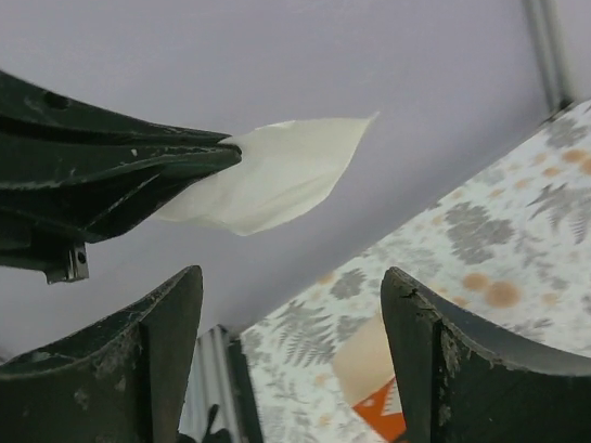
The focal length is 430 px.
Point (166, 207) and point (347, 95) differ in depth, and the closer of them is point (166, 207).
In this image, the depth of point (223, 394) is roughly 64 cm.
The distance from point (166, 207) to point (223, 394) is 51 cm.
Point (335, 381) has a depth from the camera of 56 cm.
